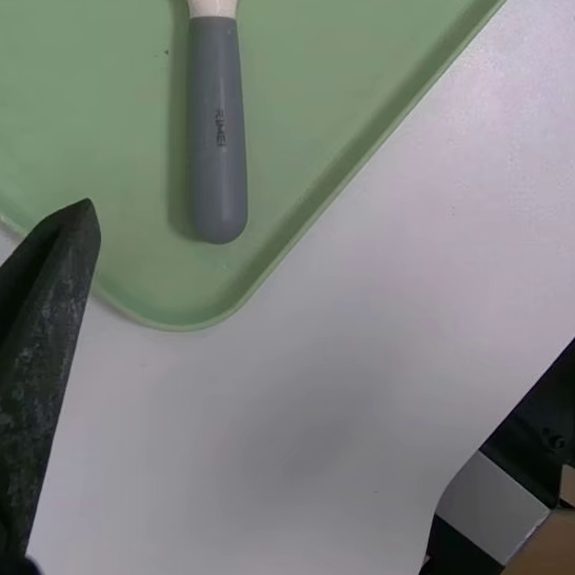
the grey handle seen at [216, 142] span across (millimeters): 21
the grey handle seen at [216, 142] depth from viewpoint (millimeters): 254
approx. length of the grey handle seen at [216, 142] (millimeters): 84
